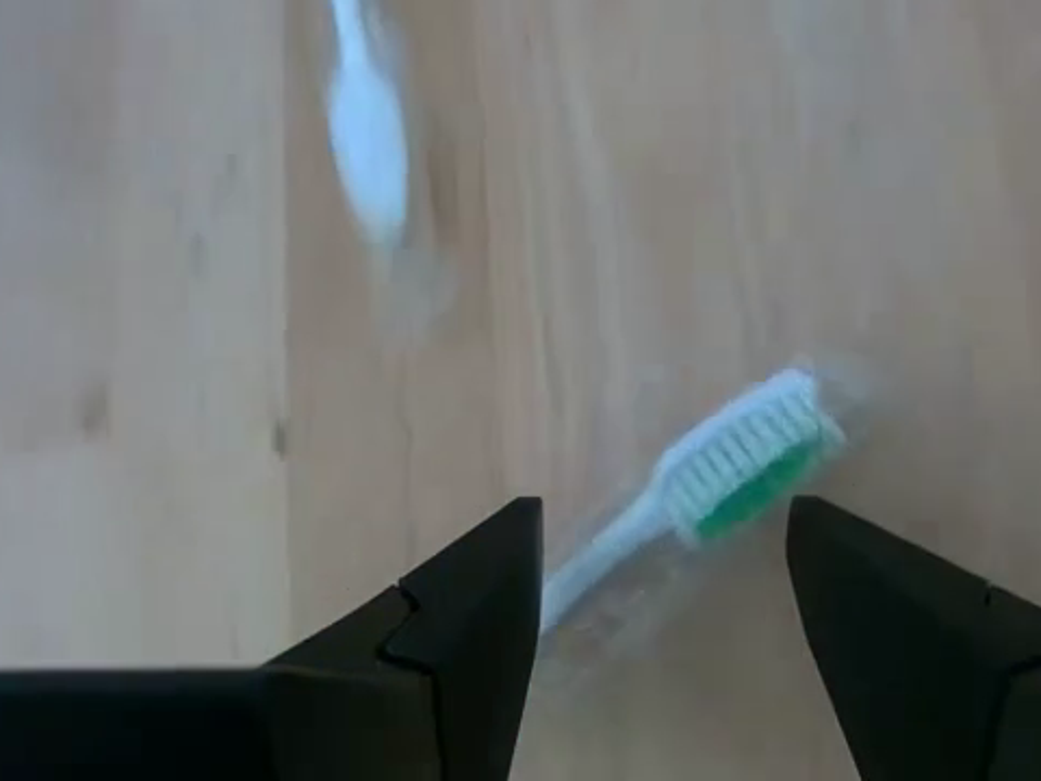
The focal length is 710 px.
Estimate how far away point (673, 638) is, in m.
0.12
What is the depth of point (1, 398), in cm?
16.6
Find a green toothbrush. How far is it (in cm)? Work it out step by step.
Position in the image: (712, 482)
Edges: (653, 468), (705, 543)
Size in pixels = √((705 − 653)² + (543 − 468)²) = 91 px
Actual size ≈ 1.6 cm
Depth = focal length × actual size / size in pixels = 710 × 1.6 / 91 = 12.5 cm
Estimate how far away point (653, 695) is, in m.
0.12
